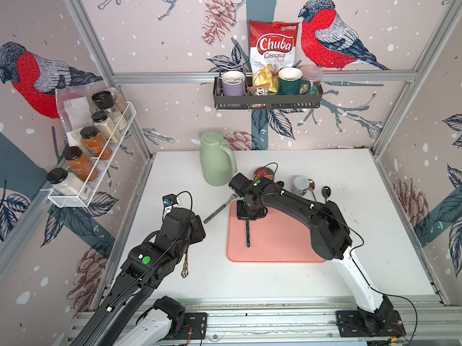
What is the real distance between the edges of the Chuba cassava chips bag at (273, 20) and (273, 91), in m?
0.226
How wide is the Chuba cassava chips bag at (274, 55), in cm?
18.3
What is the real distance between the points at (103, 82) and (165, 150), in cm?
42.2
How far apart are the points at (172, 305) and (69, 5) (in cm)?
95.5
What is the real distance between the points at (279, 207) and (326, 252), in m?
0.168
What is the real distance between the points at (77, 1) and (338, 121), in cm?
110.2
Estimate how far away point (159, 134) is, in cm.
119.1
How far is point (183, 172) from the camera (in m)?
1.164
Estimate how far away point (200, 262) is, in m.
0.878
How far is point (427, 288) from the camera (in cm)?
82.9
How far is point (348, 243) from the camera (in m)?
0.624
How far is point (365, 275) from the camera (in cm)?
63.3
